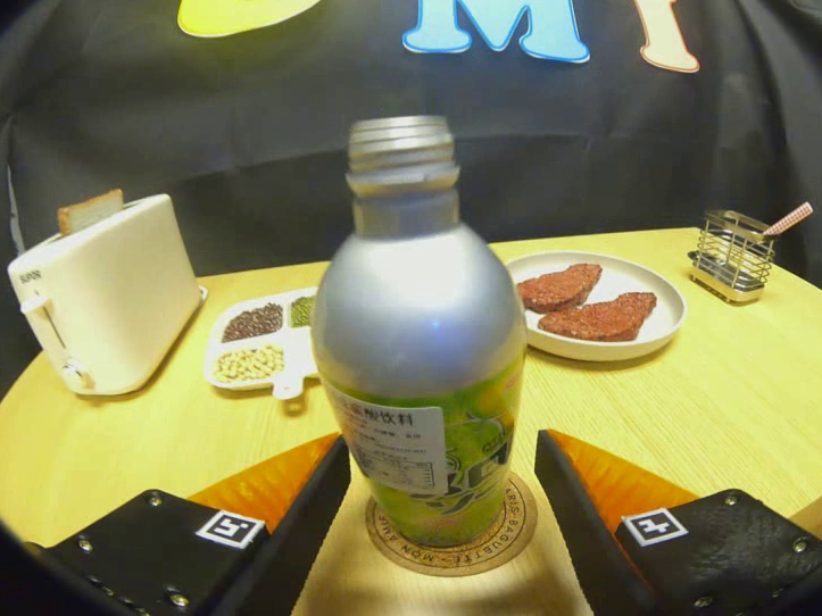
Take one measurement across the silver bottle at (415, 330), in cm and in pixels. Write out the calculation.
True size ≈ 5.1 cm
Endpoints: (312, 330), (524, 330)
Size in pixels = 524 − 312 = 212 px
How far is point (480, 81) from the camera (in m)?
0.487
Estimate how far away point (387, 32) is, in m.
0.418
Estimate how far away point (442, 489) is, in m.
0.097
